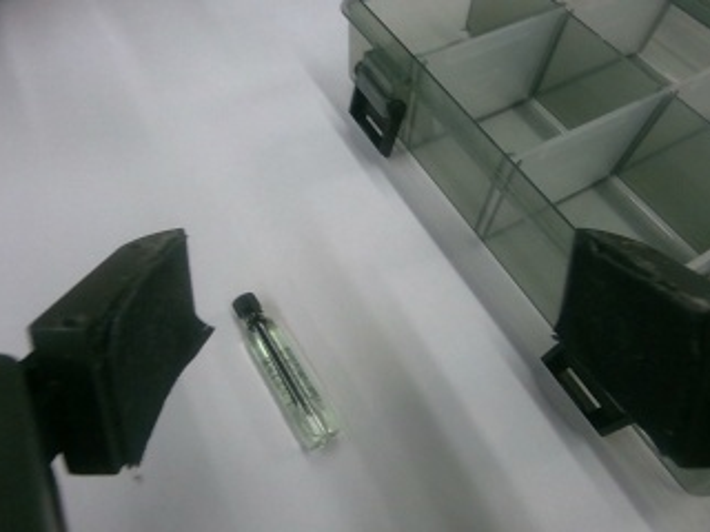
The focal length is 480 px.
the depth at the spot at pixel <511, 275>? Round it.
16 cm
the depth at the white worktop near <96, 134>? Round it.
19 cm
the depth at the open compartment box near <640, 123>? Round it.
16 cm
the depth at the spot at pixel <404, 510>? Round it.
13 cm
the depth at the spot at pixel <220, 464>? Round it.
13 cm
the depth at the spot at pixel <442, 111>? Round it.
15 cm
